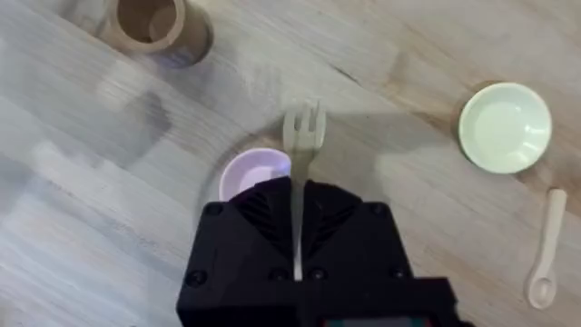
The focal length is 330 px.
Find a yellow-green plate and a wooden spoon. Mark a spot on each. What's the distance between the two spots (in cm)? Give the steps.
Yellow-green plate: pixel (506, 128), depth: about 29.6 cm
Wooden spoon: pixel (546, 250), depth: about 30.2 cm
Difference across the image: about 11.8 cm
Depth difference = 30.2 - 29.6 = 0.6 cm
Straight-line distance = sqrt(difference across the image^2 + depth difference^2) = sqrt(11.8^2 + 0.6^2) = 11.8 cm
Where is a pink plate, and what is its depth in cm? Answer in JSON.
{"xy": [255, 173], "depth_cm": 30.1}
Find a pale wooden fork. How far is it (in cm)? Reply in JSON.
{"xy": [304, 136], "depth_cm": 19.7}
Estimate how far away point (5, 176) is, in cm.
31.1
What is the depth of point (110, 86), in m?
0.304
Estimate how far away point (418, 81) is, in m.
0.299
